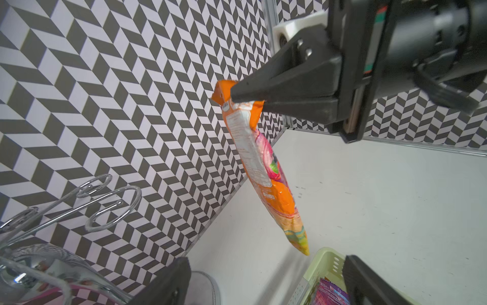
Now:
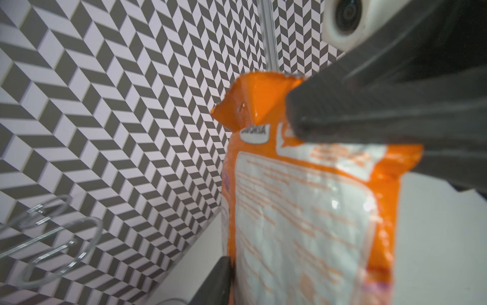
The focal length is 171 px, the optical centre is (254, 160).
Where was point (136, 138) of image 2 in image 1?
[157, 129]
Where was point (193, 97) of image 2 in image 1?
[205, 91]
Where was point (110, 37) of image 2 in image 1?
[134, 40]
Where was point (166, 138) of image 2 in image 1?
[181, 128]
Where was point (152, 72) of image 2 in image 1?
[169, 70]
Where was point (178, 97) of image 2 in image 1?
[191, 91]
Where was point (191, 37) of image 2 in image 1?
[201, 35]
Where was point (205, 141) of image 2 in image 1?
[216, 132]
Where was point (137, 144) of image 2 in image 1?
[158, 134]
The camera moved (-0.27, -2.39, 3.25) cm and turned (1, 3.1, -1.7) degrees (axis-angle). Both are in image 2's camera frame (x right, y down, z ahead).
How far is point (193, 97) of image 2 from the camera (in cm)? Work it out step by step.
Match in image 1: (205, 91)
Lens distortion: small
Corrected for the turn = (205, 91) rotated by (-1, -3.1, 1.7) degrees = (197, 92)
Parallax in y = 92 − 97 = -5 px, too small to triangulate
Depth by eye ≈ 39.8 cm
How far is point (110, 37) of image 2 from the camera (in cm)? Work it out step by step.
Match in image 1: (134, 40)
Lens distortion: small, but non-square pixels can throw off triangulation
Depth by eye ≈ 26.2 cm
